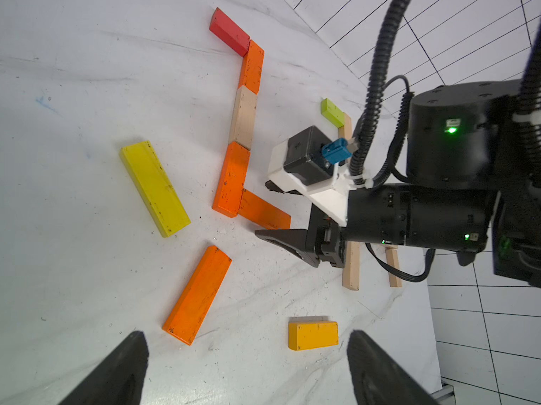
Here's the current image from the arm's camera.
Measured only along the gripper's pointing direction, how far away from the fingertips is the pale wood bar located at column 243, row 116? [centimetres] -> 27.8cm
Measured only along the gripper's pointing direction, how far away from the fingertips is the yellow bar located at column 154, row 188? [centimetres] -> 14.8cm
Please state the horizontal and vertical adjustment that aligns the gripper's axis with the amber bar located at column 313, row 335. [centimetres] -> 9.7cm to the right; 20.4cm down
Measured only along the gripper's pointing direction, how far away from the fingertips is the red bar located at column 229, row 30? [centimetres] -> 34.5cm
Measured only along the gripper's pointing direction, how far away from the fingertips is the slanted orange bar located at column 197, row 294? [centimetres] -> 11.0cm
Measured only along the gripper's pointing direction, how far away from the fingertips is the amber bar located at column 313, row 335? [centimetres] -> 15.2cm
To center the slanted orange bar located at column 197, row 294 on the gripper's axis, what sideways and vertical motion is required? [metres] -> 0.043m to the left; 0.090m down
